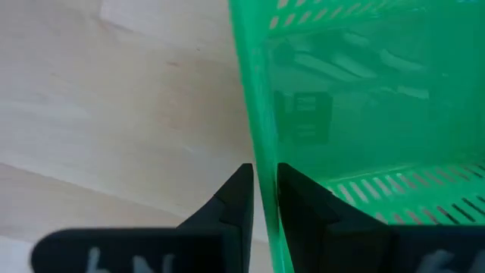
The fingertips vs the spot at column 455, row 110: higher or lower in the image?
In the image, the fingertips appear lower than the spot at column 455, row 110.
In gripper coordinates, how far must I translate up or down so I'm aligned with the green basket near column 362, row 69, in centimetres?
The up/down offset of the green basket near column 362, row 69 from the tool axis, in the gripper frame, is 4.5 centimetres up.
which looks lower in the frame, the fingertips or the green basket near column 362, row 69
The fingertips are lower in the frame.
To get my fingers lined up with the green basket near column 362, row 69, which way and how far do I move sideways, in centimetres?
5.0 centimetres to the right to line up with the green basket near column 362, row 69.
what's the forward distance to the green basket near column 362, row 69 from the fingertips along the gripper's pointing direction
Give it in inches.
Close to 1.2 inches.
